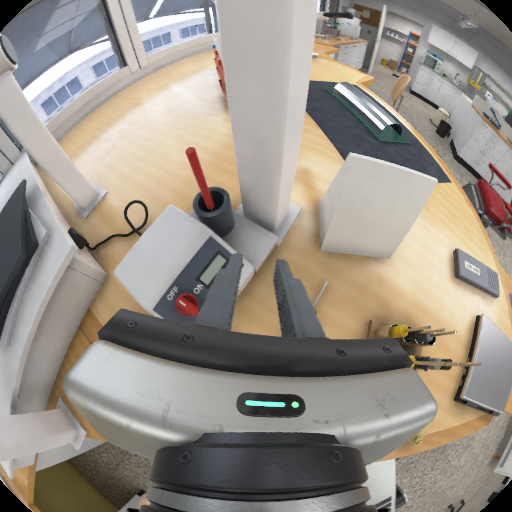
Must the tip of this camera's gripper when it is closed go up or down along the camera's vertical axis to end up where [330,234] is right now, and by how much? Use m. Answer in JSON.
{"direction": "up", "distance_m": 0.044}

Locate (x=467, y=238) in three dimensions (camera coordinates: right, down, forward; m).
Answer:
(0.558, -0.046, 0.332)

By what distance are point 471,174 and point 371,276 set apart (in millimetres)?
3671

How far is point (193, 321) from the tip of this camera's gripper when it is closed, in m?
0.113

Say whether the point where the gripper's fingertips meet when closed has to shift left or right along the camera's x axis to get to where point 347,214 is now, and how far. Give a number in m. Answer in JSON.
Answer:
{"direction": "right", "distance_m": 0.125}

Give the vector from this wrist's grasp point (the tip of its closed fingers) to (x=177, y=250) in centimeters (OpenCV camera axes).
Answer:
(-10.1, -1.8, 3.7)

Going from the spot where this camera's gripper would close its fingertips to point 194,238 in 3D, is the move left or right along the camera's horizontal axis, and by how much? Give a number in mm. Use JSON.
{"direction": "left", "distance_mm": 80}

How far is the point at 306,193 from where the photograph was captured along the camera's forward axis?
0.377m

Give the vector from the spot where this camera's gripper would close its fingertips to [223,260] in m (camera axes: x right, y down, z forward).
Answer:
(-0.044, -0.006, 0.053)

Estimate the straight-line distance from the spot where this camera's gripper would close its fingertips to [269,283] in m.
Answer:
0.111

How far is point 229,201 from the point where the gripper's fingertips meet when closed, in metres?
0.113

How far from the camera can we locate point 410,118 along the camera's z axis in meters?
2.146

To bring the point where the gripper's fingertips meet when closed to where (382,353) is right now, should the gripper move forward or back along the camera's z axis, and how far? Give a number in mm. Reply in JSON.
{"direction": "back", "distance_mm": 140}

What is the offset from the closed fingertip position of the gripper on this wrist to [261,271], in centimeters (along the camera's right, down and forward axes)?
(0.6, 1.3, 11.2)

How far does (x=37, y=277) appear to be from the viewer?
189mm

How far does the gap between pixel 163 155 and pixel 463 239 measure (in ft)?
2.642

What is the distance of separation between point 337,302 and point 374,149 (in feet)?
1.410

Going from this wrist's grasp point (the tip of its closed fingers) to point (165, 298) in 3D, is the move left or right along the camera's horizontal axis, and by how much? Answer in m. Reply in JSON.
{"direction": "left", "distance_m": 0.113}

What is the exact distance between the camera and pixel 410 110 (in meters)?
2.297

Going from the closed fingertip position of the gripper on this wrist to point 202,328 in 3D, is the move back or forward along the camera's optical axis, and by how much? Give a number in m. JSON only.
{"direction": "back", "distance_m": 0.134}
